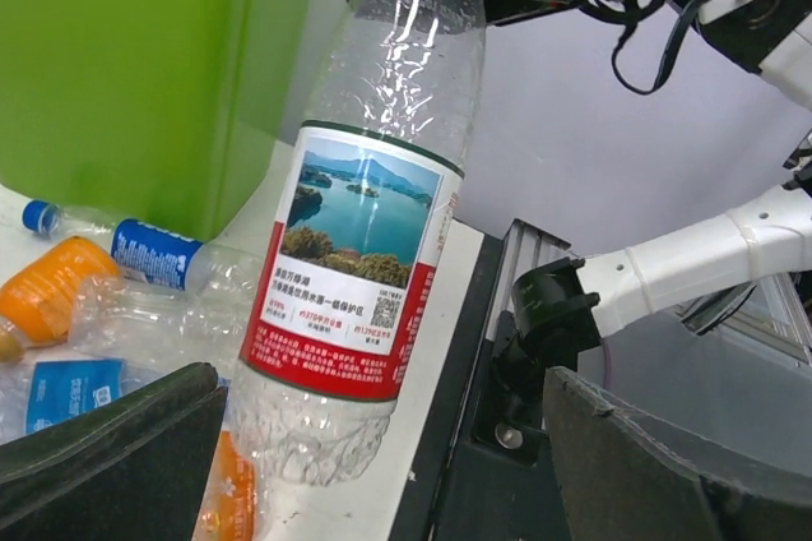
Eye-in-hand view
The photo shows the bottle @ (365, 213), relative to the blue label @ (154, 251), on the right.
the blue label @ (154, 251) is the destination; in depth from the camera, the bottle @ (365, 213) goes farther
